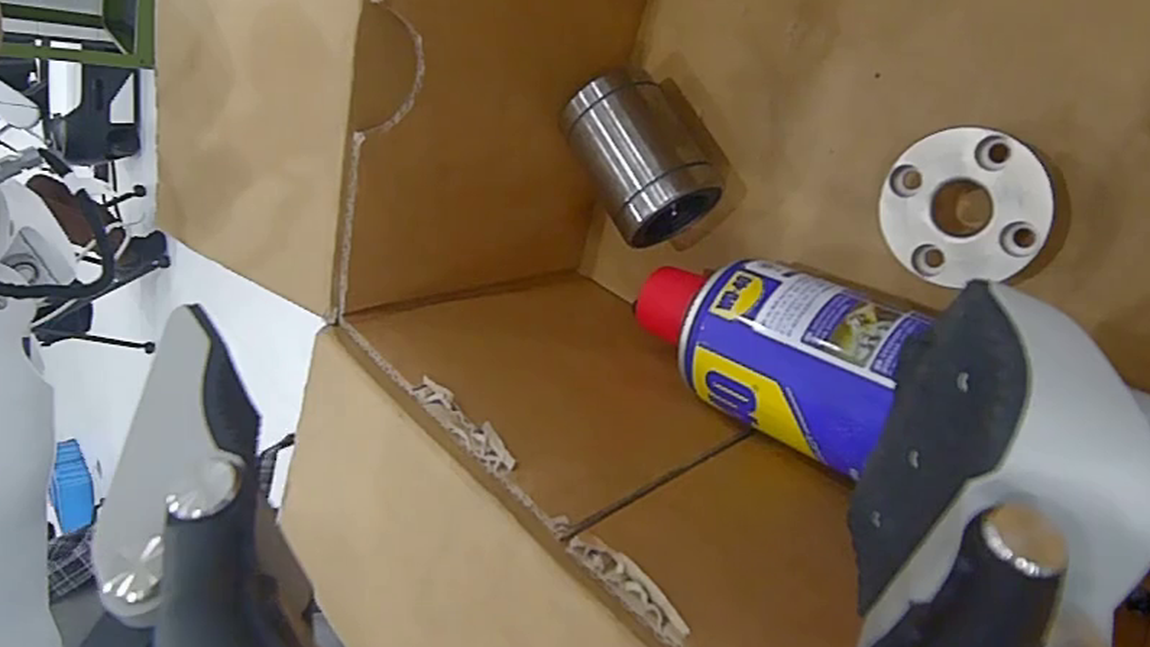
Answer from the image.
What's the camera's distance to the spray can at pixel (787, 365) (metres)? approximately 0.249 metres
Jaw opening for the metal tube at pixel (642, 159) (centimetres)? approximately 4.9 centimetres
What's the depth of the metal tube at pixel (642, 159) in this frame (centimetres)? approximately 31.2 centimetres
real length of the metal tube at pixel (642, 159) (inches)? approximately 3.3 inches
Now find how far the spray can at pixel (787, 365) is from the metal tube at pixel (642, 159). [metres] approximately 0.116 metres
